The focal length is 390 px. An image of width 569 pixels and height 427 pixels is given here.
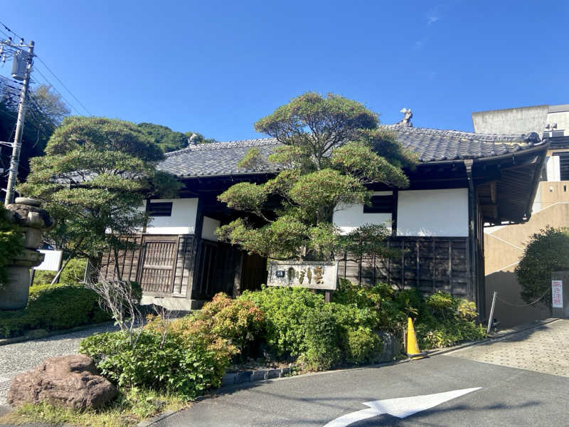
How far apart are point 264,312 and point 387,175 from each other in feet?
12.0

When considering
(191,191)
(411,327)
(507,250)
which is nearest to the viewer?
(411,327)

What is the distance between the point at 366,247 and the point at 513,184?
21.6 feet

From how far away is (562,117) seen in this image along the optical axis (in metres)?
34.1

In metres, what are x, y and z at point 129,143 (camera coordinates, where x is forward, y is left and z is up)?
(10.59, 4.18, 1.88)

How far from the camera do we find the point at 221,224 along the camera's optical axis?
14.1m

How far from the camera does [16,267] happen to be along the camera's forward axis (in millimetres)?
8312

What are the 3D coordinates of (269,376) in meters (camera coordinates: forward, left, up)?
(5.98, 0.22, -2.47)

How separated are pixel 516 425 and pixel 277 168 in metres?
7.62

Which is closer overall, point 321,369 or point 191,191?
point 321,369

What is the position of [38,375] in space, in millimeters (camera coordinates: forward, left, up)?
(4652, 2902, -1911)

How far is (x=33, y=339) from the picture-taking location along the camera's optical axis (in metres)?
7.66

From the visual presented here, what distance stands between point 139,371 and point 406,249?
6936 millimetres

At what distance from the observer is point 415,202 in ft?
34.3

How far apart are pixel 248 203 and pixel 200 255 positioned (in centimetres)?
512

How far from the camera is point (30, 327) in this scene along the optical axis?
7926 mm

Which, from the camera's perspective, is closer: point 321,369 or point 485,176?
point 321,369

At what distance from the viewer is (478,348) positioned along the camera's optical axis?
8164mm

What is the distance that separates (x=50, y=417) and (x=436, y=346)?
22.7 ft

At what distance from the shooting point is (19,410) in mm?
4324

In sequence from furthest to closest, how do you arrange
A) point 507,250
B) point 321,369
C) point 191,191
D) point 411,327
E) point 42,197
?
point 507,250, point 191,191, point 42,197, point 411,327, point 321,369

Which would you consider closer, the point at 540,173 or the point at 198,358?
the point at 198,358

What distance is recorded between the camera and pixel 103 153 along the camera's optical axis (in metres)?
9.84
